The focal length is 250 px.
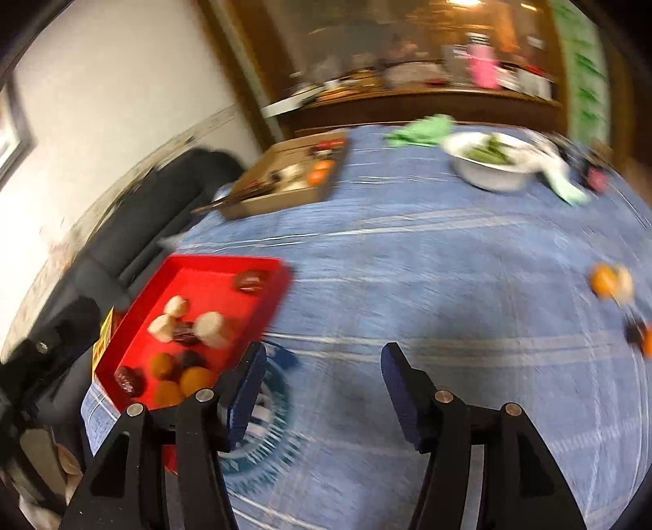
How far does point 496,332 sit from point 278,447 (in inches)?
7.57

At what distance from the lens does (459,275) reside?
0.688 ft

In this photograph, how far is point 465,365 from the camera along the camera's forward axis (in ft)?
0.511

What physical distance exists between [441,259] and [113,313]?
1118mm

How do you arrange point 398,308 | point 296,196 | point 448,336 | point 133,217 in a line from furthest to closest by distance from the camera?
1. point 133,217
2. point 296,196
3. point 398,308
4. point 448,336

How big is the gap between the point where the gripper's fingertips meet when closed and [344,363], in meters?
0.072

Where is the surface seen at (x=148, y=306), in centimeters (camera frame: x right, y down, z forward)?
(-27.1, 4.0, 32.1)

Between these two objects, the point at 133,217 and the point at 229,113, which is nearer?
the point at 133,217

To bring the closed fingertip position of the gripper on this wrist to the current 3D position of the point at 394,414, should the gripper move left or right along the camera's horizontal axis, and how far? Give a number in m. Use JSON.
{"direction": "right", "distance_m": 0.049}

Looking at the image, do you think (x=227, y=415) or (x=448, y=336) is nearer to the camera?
(x=227, y=415)

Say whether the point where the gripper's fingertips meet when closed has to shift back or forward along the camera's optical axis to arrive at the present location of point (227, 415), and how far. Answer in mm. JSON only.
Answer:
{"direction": "back", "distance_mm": 63}

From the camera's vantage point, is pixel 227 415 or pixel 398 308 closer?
pixel 227 415

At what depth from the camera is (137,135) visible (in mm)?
900

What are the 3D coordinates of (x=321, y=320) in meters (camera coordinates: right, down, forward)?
(-0.001, 0.036, 0.229)

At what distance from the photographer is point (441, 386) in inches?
6.01

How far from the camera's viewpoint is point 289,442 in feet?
0.521

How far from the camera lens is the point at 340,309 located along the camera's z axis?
0.230 m

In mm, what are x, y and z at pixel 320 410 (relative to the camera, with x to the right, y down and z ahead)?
(-1, 97, 171)

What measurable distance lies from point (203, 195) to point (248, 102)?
60.2 cm

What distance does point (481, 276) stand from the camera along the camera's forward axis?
0.200 metres

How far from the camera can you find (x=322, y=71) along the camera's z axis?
836 mm

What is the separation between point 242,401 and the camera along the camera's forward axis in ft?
0.253

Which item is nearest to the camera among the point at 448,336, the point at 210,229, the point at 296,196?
the point at 448,336

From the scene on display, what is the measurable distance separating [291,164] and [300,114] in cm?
58.2

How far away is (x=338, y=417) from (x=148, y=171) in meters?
1.463

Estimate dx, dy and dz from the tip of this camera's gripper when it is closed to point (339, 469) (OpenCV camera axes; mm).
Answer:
(11, 92, 6)

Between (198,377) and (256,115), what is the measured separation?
4.779 ft
